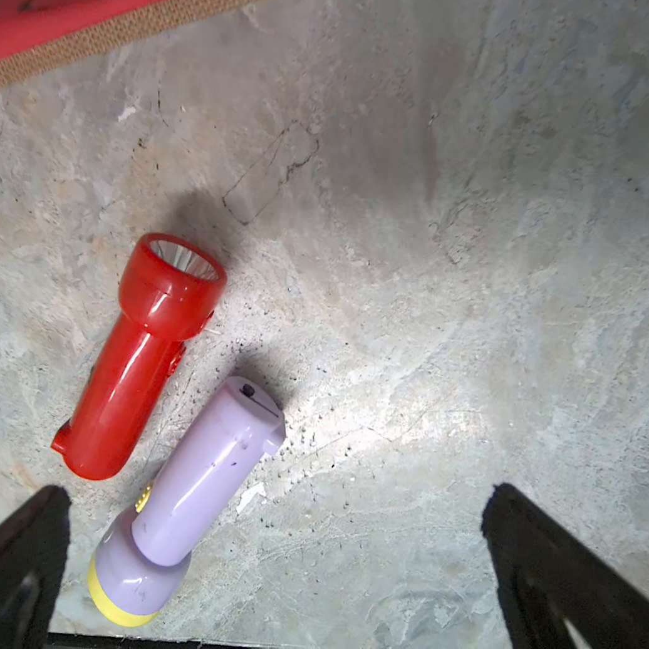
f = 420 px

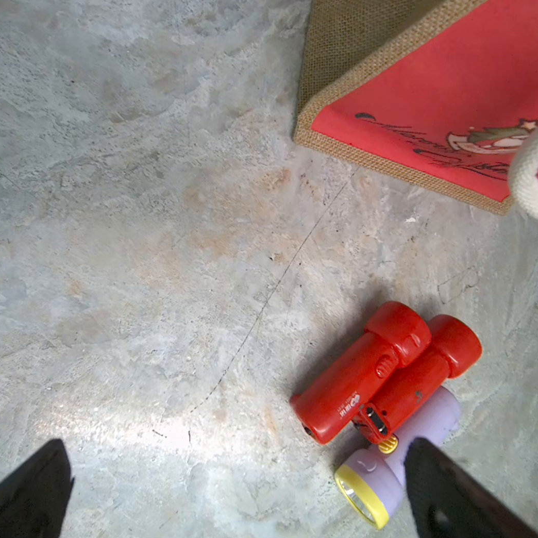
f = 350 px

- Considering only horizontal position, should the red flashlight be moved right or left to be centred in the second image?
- left
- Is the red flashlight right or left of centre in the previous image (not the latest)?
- left
